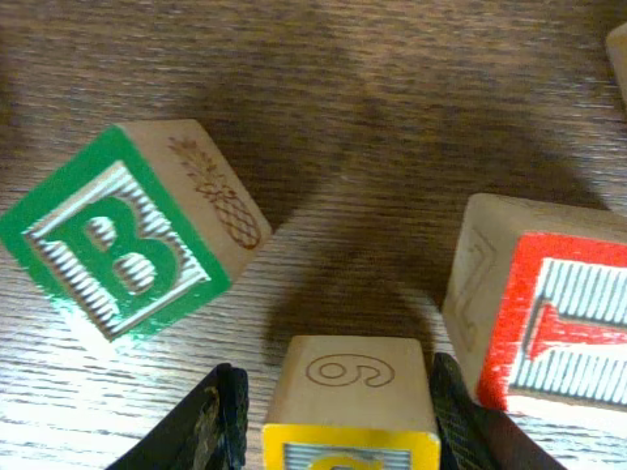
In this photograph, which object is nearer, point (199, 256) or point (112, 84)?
point (199, 256)

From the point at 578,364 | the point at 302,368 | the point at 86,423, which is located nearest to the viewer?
the point at 578,364

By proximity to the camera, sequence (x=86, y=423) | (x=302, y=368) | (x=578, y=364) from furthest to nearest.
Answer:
(x=86, y=423) → (x=302, y=368) → (x=578, y=364)

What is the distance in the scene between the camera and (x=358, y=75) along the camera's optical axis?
0.085 m

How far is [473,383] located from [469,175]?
1.63 inches

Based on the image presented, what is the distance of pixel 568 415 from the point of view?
0.065 metres

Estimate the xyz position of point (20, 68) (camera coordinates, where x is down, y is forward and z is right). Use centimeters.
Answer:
(-3.7, 9.5, -6.5)

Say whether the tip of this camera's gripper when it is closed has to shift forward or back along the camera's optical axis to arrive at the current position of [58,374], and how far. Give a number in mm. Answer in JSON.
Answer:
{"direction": "forward", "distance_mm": 21}

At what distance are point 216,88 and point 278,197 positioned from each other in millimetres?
26

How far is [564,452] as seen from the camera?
101mm

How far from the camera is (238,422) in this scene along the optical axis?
91 millimetres

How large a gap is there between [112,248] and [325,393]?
0.147 ft

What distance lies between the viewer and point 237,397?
91 mm

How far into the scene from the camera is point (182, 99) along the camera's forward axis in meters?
0.091

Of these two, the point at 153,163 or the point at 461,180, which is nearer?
the point at 153,163

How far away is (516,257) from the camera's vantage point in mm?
60

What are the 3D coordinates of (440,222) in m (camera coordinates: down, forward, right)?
(-0.003, 0.090, 0.027)

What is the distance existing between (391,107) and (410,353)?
0.051 m

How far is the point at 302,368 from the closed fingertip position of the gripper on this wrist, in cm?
1.3

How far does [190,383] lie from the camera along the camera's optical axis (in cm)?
11.1

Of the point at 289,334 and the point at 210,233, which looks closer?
the point at 210,233

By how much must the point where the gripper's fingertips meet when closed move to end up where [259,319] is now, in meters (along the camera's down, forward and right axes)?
(-0.014, 0.008, -0.014)

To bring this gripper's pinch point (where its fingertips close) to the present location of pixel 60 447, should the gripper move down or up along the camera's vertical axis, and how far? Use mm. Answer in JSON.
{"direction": "down", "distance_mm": 28}

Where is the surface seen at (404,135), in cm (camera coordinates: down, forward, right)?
(-2.0, 8.7, 1.9)

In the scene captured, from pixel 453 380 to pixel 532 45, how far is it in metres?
0.065

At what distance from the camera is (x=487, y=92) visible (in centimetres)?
8.2

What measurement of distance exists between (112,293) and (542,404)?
2.82 inches
